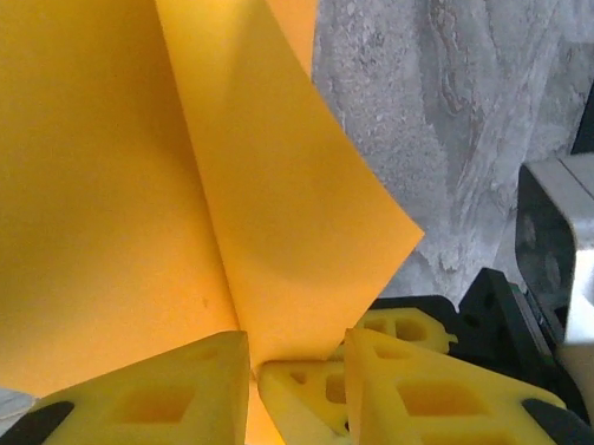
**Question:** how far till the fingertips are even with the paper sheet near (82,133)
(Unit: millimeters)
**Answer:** 21 mm.

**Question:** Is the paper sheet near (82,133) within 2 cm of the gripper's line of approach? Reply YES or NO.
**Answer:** NO.

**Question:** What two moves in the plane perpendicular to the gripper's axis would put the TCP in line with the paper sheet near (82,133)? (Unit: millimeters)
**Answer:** Left 44 mm; up 39 mm.

